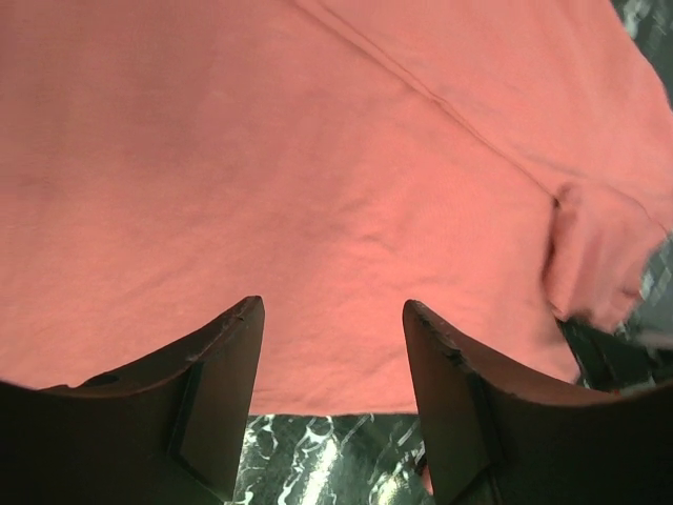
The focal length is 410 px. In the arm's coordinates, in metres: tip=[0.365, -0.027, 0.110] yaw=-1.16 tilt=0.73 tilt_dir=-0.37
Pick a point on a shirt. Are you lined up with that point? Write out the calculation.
Shirt: pixel (315, 158)
Spot straight below the gripper: (241, 237)
Offset right in the picture: about 0.045 m
Offset up in the picture: about 0.039 m
Picture right, in the arm's axes = (cos(yaw), sin(yaw)) = (cos(-1.16), sin(-1.16)) = (0.399, -0.917)
Picture up, in the arm's axes = (-sin(yaw), cos(yaw)) = (0.917, 0.399)
Move = offset right * picture right + offset up * picture up = 0.045 * (0.399, -0.917) + 0.039 * (0.917, 0.399) = (0.054, -0.026) m
Goal = tip + move = (0.365, -0.027) + (0.054, -0.026) = (0.419, -0.053) m
Length of the move = sqrt(0.054^2 + (-0.026)^2) = 0.060 m
Lined up (within 0.02 m)? 0.060 >= 0.02, so no
